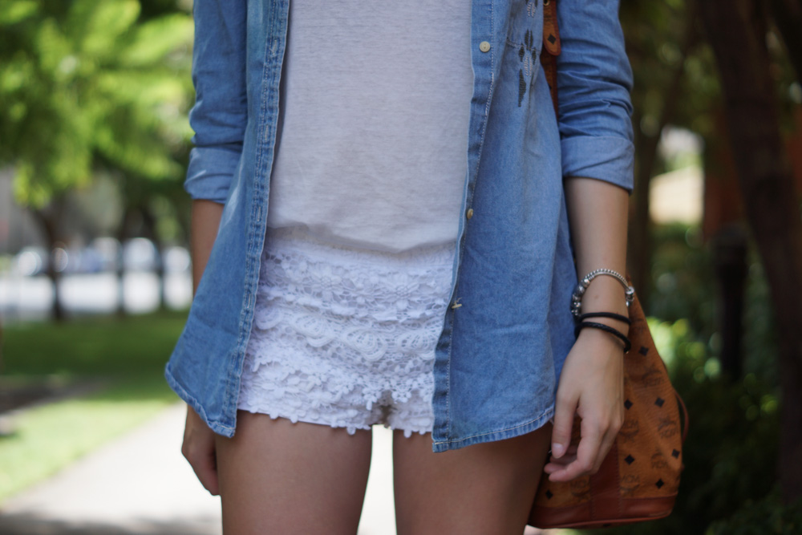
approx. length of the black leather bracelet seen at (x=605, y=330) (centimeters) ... 6
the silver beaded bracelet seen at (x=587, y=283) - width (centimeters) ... 6
